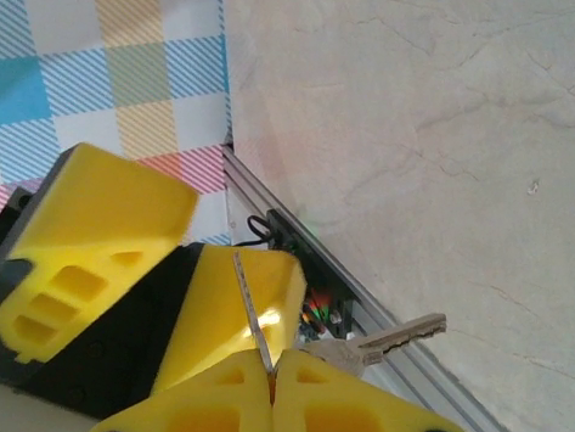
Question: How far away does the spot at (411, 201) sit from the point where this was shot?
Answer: 35.2 cm

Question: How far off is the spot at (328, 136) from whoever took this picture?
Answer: 44.5 cm

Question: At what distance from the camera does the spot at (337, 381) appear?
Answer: 7.9 cm

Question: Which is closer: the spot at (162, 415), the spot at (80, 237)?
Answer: the spot at (162, 415)

